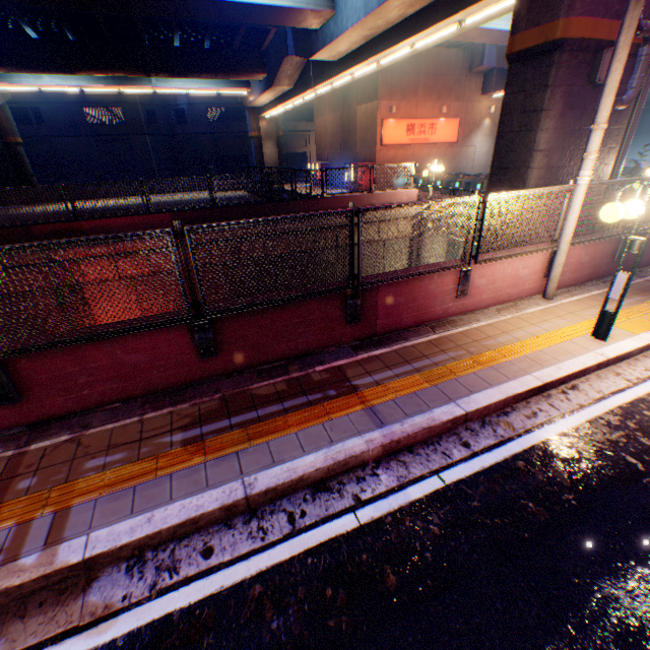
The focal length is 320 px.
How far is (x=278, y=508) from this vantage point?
10.7ft

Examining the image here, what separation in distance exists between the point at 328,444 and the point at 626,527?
2867 mm

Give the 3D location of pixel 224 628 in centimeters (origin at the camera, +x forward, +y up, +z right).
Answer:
(246, -230, -76)

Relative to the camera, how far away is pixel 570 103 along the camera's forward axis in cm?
714

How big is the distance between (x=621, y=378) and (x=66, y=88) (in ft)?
111

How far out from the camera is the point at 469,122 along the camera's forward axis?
82.9 ft

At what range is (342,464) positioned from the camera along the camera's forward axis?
356 cm

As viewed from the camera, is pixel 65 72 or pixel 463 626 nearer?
pixel 463 626

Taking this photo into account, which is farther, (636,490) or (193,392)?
(193,392)

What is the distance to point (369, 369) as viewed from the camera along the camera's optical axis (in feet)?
16.3

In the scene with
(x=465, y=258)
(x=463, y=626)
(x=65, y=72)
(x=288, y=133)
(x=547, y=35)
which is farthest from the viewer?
(x=288, y=133)

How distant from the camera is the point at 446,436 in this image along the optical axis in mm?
4000

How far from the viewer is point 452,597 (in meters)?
2.57

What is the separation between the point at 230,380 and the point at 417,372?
2.80 m

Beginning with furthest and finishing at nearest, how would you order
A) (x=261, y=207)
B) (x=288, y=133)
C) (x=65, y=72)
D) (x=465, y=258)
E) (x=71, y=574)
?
(x=288, y=133) > (x=65, y=72) > (x=261, y=207) > (x=465, y=258) > (x=71, y=574)

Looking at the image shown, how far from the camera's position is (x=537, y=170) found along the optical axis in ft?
25.1

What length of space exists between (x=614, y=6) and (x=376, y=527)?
34.3ft

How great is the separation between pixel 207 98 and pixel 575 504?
47.8 metres

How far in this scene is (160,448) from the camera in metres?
3.77

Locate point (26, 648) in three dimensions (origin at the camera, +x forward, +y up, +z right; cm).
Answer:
(241, -240, -221)

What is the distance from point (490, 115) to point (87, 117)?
4050cm

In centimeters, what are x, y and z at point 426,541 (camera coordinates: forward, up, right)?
(295, -197, 92)

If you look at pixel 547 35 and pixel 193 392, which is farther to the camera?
pixel 547 35
